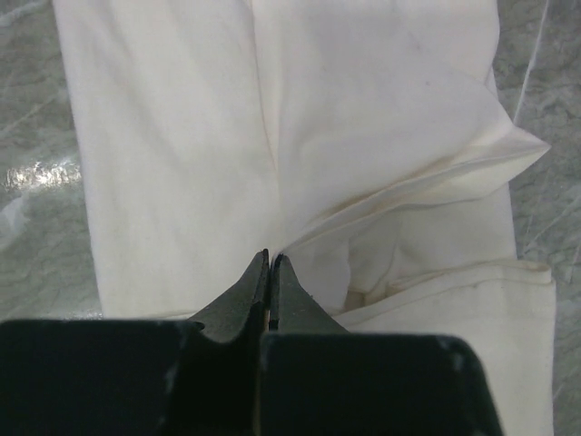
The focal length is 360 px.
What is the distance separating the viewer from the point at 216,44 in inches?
7.04

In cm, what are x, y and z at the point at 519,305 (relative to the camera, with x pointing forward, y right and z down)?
(20.6, 13.5, 5.0)

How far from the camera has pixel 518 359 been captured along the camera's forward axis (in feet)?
0.69

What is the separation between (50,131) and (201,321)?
0.519ft

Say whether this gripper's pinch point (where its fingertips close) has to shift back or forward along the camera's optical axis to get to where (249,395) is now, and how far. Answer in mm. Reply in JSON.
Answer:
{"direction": "back", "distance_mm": 87}

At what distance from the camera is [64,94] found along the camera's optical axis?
179mm

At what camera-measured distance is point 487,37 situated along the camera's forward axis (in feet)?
0.66

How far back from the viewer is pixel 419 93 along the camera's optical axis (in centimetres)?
19.8

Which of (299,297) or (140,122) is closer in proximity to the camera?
(299,297)

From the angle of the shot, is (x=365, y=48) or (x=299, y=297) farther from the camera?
(x=365, y=48)

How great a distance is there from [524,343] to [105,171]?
0.25 metres

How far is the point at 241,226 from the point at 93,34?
118 millimetres

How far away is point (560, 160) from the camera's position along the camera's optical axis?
229mm

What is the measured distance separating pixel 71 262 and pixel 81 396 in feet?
0.59

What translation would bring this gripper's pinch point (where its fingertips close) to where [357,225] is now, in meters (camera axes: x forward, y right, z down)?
(0.046, 0.043, -0.015)

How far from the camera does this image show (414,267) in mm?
208

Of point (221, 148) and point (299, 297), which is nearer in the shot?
point (299, 297)

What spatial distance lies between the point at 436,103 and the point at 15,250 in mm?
237

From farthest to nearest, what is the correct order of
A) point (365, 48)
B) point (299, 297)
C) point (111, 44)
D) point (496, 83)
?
point (496, 83) → point (365, 48) → point (111, 44) → point (299, 297)

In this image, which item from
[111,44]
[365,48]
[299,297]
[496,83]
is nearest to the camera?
[299,297]

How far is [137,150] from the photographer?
0.18m

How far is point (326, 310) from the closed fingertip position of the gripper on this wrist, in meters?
0.06

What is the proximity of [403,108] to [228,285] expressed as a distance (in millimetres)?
136

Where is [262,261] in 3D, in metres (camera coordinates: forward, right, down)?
(0.134, -0.010, 0.015)

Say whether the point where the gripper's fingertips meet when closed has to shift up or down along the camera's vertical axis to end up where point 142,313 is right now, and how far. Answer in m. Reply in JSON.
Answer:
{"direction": "down", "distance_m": 0.031}

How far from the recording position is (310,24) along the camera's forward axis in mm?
185

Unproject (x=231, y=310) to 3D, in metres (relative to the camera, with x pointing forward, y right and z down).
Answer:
(0.087, -0.014, 0.022)
